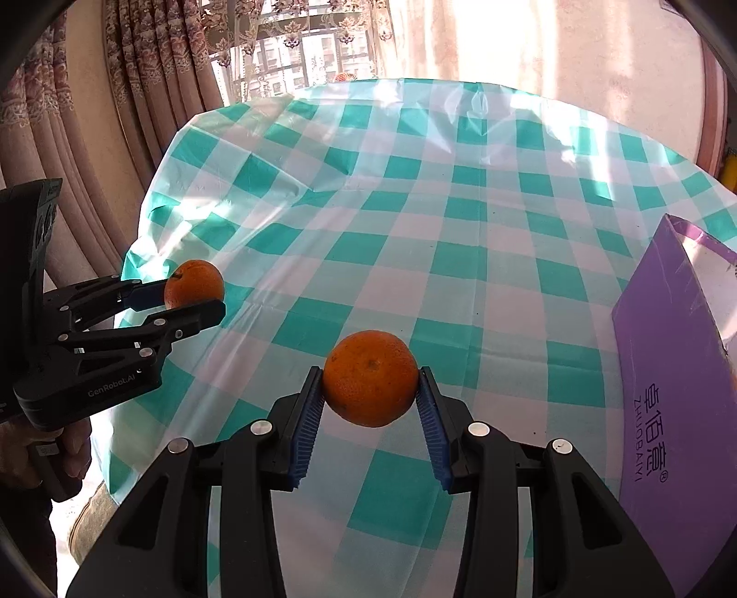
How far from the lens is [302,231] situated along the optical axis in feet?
1.135

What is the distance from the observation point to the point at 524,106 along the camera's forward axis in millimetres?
357

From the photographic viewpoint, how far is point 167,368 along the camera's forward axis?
218 mm

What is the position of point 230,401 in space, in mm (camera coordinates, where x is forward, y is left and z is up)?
(195, 110, -76)

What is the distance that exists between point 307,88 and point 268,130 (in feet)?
0.605

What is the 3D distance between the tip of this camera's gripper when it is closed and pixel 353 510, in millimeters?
88

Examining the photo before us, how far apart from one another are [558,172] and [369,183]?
0.326 metres

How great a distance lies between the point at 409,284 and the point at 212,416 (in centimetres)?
20.6

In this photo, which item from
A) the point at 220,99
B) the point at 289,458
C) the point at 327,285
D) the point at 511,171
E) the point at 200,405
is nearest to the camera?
the point at 289,458

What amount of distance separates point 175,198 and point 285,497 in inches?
14.93

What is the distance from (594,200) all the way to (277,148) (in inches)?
20.33

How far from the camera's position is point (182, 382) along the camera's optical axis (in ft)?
0.685

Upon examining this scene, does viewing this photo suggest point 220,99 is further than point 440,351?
Yes

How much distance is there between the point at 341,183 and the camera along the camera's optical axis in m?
0.436

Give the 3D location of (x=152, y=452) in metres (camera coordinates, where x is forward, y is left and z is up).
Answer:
(0.161, 0.184, -0.124)

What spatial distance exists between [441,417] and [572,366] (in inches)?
6.63

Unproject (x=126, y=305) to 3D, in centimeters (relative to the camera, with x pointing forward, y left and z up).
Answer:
(13.9, 16.5, 0.0)

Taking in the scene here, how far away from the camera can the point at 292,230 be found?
0.352 metres

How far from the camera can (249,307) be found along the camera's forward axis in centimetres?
26.3

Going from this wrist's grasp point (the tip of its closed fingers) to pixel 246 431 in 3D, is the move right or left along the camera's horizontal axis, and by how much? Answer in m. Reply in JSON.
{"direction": "left", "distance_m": 0.038}

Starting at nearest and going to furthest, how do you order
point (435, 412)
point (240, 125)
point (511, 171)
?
point (435, 412)
point (240, 125)
point (511, 171)

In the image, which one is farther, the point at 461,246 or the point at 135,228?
the point at 135,228

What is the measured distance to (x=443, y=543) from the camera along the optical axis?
116 mm

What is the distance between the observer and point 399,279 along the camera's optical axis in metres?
0.266

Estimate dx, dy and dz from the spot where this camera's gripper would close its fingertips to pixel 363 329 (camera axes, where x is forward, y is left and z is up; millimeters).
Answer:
(102, 7, 17)

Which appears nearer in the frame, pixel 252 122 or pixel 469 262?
pixel 469 262

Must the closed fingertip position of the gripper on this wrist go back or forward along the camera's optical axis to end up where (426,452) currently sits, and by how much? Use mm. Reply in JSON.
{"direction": "forward", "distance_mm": 29}
